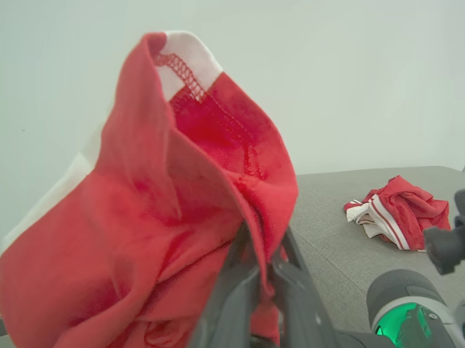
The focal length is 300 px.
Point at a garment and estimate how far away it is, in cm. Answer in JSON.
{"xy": [399, 209], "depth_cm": 47.4}
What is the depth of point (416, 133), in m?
1.124
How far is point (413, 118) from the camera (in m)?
1.072
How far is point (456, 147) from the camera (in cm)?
130.1
